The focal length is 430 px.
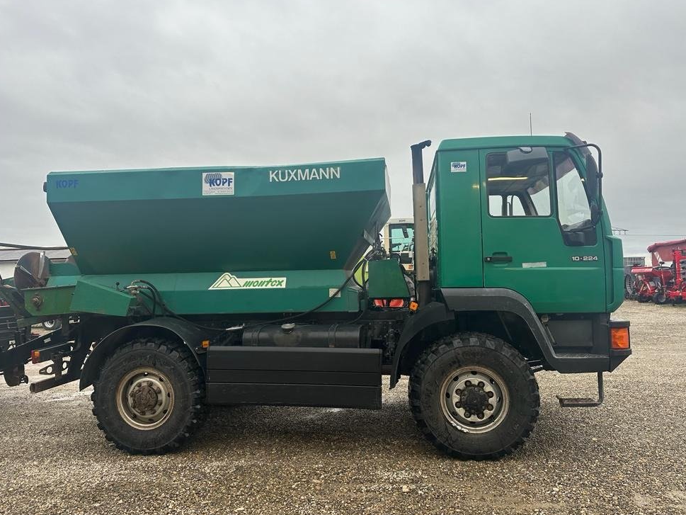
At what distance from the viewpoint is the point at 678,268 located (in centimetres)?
1906

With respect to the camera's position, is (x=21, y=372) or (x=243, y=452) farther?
(x=21, y=372)

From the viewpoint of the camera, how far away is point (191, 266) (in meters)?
4.55

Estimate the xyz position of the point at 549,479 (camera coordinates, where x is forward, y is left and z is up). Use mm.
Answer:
(3403, -1656, -1775)

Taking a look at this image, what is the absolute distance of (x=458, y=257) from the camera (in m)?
4.02

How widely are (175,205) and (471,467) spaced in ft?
12.0

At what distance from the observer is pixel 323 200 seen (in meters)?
4.16

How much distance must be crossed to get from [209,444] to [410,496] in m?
2.18

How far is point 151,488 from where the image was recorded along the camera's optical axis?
3.38m

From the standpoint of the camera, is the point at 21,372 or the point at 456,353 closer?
the point at 456,353

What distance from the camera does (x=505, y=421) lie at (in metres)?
3.75

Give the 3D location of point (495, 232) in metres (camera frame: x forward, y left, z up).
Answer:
(3.98, -1.44, 0.23)

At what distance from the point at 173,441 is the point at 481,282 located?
10.8 ft

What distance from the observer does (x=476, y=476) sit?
11.4 feet

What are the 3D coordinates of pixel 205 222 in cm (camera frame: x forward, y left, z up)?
(432, 139, 36)

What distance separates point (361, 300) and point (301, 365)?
0.93 m

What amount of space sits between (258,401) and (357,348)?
1.08 meters

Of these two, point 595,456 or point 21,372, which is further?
point 21,372

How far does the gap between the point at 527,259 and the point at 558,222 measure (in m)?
0.45

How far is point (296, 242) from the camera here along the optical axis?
14.3 feet

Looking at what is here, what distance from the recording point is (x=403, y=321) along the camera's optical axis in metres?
4.39
